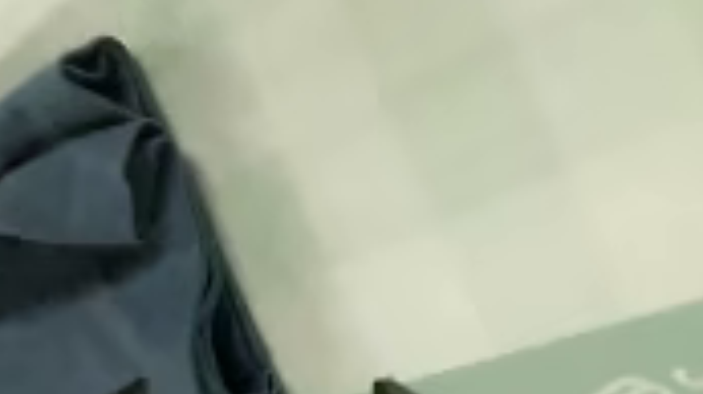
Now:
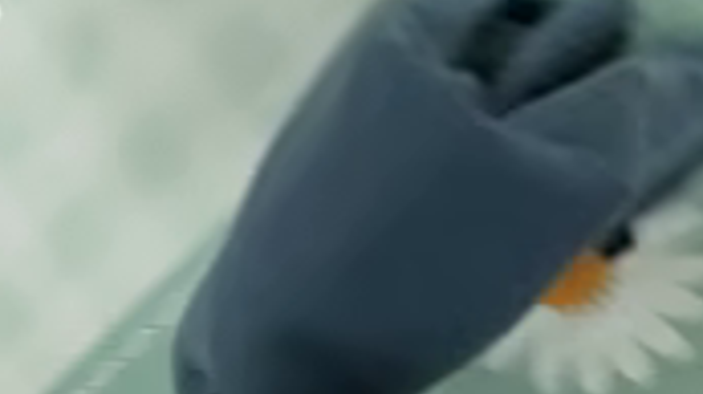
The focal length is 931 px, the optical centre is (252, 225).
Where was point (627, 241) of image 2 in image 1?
out of view
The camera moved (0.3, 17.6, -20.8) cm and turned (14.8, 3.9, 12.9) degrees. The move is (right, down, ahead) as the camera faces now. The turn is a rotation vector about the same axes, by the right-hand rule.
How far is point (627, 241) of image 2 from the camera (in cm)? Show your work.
In image 1: out of view, so can't triangulate
Depth by eye ≈ 41.8 cm
